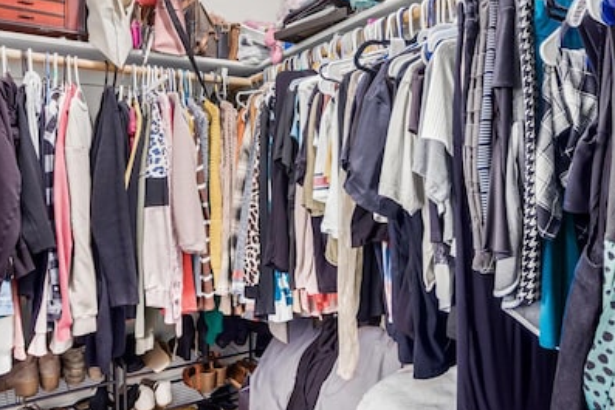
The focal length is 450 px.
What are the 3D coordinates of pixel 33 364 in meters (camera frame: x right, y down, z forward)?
(-1.13, 0.65, 1.82)

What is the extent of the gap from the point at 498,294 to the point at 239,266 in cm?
116

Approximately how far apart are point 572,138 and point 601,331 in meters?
0.34

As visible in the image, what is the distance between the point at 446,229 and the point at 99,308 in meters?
1.26

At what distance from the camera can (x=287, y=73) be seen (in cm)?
172

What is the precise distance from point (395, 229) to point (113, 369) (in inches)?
62.7

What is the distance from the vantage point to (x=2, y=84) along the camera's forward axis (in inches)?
58.7

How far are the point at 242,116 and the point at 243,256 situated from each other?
626 mm

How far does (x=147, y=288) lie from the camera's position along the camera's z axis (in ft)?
5.61

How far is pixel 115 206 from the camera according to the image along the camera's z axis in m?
1.65

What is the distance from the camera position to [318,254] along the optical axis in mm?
1525

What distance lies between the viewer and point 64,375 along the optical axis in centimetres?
193

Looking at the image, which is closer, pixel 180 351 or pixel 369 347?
pixel 369 347

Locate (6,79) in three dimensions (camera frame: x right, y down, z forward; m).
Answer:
(-1.08, -0.45, 1.52)

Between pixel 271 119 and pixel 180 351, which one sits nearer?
pixel 271 119

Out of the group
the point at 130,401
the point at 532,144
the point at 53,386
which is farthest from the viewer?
the point at 130,401

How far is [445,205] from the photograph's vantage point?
3.39 feet

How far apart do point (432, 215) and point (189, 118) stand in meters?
1.25

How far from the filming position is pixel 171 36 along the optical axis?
2.04m

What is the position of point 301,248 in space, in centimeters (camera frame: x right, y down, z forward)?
(-3, 15, 159)

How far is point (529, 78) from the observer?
0.84m

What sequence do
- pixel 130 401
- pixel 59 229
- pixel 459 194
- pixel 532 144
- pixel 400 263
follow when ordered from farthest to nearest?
pixel 130 401, pixel 59 229, pixel 400 263, pixel 459 194, pixel 532 144

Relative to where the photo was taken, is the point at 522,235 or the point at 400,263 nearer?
the point at 522,235
